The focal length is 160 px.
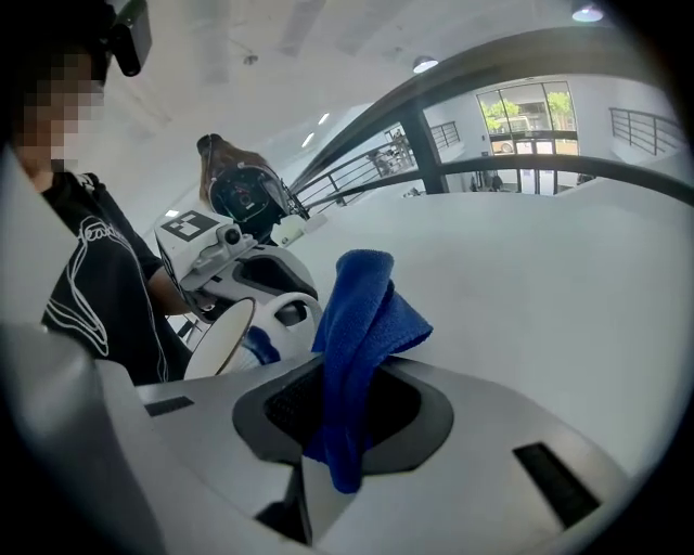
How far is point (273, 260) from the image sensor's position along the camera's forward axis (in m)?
0.169

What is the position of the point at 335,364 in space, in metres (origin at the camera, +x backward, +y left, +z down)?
(-0.079, 0.006, 0.047)

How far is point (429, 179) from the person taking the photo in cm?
41.1

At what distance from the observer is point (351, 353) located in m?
0.080

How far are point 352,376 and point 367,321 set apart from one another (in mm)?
31

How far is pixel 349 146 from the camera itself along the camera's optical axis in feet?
1.823

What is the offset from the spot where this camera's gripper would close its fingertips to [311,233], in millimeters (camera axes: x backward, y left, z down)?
(-486, 123, -210)

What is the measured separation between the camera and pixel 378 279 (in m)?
0.093

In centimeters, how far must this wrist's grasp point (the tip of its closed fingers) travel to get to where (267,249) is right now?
14.2

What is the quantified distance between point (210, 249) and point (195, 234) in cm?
2.3

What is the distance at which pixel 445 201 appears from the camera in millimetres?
289

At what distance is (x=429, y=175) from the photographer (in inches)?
15.82

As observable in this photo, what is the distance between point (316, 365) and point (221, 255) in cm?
15.0

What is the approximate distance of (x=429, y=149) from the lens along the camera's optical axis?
1.149 ft

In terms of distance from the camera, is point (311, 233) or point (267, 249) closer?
point (267, 249)

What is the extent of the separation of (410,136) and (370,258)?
47.8cm

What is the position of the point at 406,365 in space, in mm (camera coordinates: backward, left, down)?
(-80, -33, 49)

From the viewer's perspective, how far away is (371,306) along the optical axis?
0.284 feet

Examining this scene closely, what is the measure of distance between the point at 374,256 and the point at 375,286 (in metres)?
0.020

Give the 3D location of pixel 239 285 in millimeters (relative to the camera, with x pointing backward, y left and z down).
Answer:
(-133, 98, 9)

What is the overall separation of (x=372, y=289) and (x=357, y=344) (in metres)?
0.030
